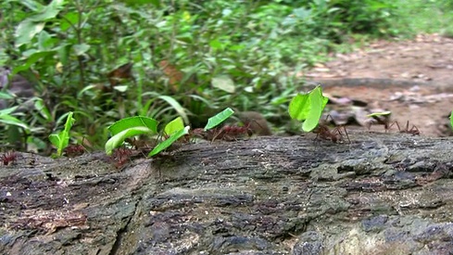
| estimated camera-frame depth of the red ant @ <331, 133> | 27.7 cm. |
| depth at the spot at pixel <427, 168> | 25.7 cm. |
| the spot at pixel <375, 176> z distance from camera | 25.7 cm. |
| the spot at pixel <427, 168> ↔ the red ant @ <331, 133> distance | 3.5 cm. |
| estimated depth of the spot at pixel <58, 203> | 25.5 cm. |
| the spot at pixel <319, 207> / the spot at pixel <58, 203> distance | 7.4 cm. |
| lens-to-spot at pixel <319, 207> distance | 24.7 cm. |
